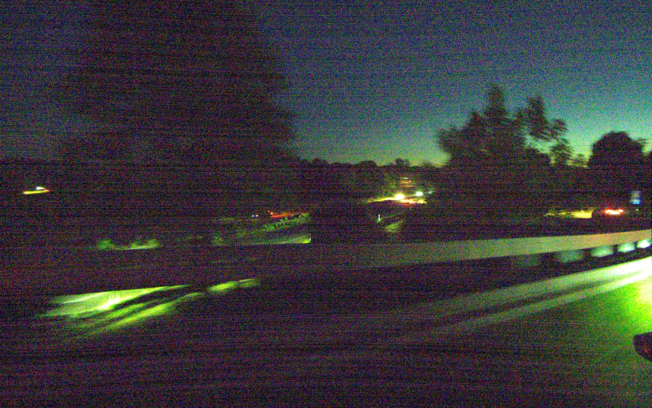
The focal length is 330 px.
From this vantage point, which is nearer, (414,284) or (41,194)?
(414,284)

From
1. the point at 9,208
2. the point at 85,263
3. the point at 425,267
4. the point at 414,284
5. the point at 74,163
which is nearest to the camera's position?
the point at 414,284

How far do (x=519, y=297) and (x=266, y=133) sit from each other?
945 centimetres

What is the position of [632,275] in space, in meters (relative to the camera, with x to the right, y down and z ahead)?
(4.64, 1.01, 5.11)

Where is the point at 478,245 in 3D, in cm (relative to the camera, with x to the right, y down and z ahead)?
(503, 125, 1119)

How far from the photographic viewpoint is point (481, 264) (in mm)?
3277

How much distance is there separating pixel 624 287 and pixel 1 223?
10.7 m

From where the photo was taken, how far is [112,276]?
24.8 meters

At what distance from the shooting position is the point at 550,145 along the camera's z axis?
1120cm

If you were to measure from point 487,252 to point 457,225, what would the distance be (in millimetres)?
1388

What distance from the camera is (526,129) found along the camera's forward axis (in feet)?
34.0

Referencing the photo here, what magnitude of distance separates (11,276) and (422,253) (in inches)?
904

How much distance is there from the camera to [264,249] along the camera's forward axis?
34.6m

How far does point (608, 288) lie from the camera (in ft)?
15.4

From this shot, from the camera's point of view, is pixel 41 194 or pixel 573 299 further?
pixel 41 194

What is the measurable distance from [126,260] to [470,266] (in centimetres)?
3285

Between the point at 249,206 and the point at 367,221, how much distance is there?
8688mm

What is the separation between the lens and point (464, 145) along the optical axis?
11644 millimetres

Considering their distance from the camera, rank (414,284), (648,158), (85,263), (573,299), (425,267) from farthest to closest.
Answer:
(648,158), (85,263), (573,299), (425,267), (414,284)

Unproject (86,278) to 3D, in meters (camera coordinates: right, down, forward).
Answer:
(-5.85, 1.66, 8.07)

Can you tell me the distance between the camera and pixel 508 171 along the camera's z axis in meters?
11.5

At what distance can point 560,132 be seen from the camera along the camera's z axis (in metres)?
11.0

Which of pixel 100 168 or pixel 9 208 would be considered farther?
pixel 100 168
